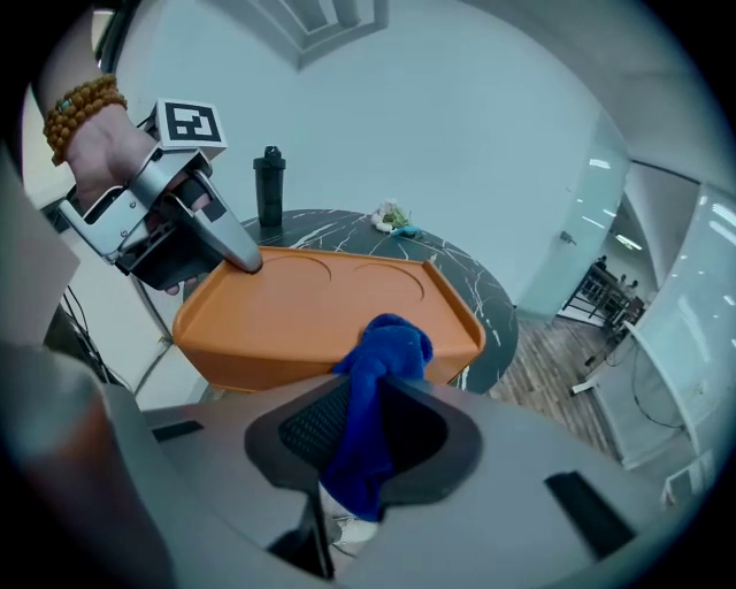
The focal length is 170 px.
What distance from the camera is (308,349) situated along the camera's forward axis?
4.75 inches

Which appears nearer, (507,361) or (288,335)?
(288,335)

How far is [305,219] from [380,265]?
0.47m

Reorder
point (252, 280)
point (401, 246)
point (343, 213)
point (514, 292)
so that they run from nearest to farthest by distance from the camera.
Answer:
point (252, 280) < point (401, 246) < point (343, 213) < point (514, 292)

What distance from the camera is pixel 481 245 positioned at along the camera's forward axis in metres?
1.21

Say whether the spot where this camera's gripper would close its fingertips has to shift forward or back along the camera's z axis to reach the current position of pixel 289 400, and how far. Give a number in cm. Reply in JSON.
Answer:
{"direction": "back", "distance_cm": 4.0}

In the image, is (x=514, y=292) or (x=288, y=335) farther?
(x=514, y=292)

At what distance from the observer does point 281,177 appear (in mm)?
395

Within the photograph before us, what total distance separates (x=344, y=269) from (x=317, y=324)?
0.269 feet

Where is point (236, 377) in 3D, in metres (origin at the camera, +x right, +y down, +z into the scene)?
(-0.112, 0.073, 0.117)

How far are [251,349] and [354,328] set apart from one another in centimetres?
7.4

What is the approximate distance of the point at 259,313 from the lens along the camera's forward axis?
4.73 inches

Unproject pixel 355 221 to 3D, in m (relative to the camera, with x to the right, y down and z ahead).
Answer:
(-0.049, -0.267, 0.631)

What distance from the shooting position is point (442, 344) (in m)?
0.14

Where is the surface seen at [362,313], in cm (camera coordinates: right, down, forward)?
(-0.5, 1.8, 14.4)

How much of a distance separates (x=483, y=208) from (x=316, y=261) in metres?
1.34

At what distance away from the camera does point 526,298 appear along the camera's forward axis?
59.36 inches

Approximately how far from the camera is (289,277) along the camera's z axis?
16.1cm

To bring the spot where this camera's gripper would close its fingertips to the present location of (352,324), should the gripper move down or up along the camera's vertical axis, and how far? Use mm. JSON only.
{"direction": "up", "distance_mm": 27}

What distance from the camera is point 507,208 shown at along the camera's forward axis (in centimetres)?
101.6

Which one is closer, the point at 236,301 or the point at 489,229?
the point at 236,301

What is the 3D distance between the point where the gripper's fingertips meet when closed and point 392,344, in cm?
3.0

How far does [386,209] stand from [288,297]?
1.816ft

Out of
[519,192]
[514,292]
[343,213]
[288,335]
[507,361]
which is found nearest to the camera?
[288,335]

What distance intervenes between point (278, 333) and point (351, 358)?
5.4 cm

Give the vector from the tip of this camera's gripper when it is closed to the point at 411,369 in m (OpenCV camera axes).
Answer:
(0.036, 0.001, 0.005)

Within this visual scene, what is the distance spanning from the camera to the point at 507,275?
1360 millimetres
